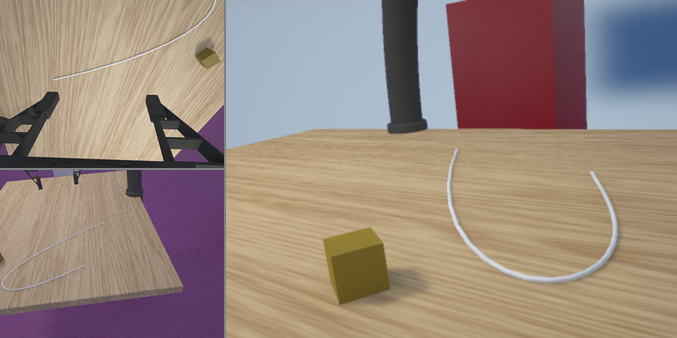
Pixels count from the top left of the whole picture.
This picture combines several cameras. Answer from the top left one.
Estimate how far the block near x=207, y=58 lies from point x=181, y=159 in the physical scene. Reply in plain English. -> Going straight from point x=181, y=159 to the block near x=207, y=58 covers 2.461m.
Out of point x=181, y=159 and point x=105, y=79, which one is the farther away? Reply in plain English. -> Seen from the camera, of point x=181, y=159 and point x=105, y=79 the further one is point x=181, y=159.
Is the gap between the camera and the block near x=207, y=58 smaller than 0.2m? -> No
Is point x=22, y=20 located more distant from the camera compared to point x=60, y=127? -> No
Work out how far point x=142, y=134 is from the camera's viewpoint. Reply in plain English. -> Looking through the camera, point x=142, y=134 is about 0.548m away.
Range to point x=177, y=27? Reply in plain English. -> The camera's distance to point x=177, y=27 comes out to 0.321m.
How far off is point x=77, y=103 from whoever took this picture? Reply in plain English. -> Point x=77, y=103 lies at roughly 0.447m from the camera.
